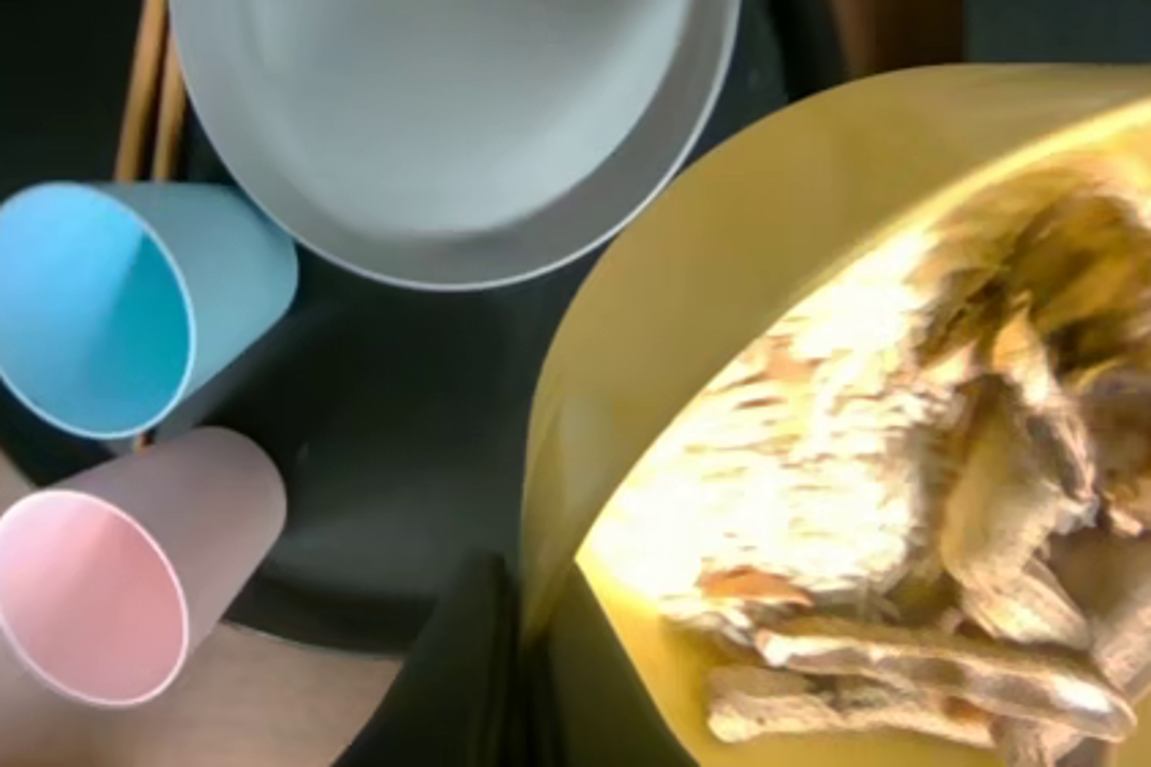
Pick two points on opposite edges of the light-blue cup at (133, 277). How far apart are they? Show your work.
True size: about 7.5 cm
Edge pixels: (133, 184), (133, 432)
Size in pixels = 432 - 184 = 248 px
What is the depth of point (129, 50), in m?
0.334
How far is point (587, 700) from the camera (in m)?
0.063
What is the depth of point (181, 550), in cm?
28.0
